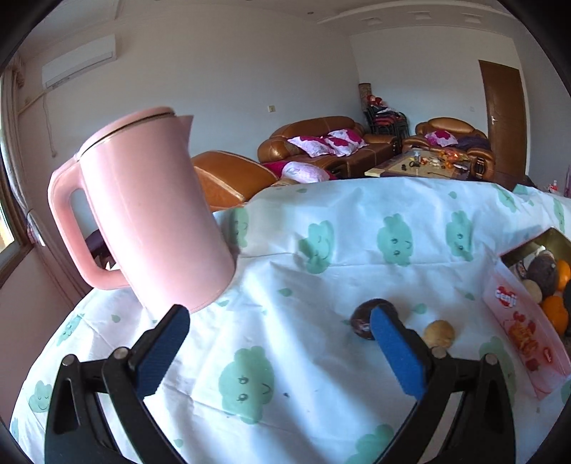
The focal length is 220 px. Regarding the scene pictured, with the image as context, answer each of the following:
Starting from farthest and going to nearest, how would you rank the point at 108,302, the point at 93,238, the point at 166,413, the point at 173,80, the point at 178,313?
the point at 173,80
the point at 93,238
the point at 108,302
the point at 166,413
the point at 178,313

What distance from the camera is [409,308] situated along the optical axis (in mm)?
167

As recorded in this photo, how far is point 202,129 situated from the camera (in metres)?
1.979

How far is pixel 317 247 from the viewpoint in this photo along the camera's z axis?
259 mm

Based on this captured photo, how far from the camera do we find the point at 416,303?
0.167 m

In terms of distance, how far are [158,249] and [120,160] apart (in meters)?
0.097

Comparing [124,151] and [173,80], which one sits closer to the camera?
[124,151]

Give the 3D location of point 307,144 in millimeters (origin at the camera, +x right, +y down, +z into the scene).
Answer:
(307, -1087, 2190)

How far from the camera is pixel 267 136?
8.260 feet

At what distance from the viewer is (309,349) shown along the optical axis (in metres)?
0.156

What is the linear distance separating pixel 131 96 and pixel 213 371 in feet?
7.781

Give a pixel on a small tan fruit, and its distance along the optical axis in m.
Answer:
(440, 334), 0.120 m

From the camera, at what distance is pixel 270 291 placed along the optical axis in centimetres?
20.8

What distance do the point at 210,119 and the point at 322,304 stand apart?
2411 mm

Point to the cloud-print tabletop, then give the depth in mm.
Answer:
(321, 271), 238 mm

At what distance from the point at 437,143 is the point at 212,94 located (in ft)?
10.356

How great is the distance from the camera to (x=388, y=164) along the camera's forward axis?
5.290 ft

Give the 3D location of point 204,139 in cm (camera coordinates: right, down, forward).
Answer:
(-79.6, -111.9, 203.5)

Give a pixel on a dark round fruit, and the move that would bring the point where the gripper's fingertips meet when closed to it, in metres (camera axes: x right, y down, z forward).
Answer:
(360, 319), offset (0.063, 0.023, 0.021)

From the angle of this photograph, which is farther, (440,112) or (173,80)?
(440,112)

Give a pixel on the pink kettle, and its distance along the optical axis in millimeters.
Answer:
(150, 221), 183 millimeters
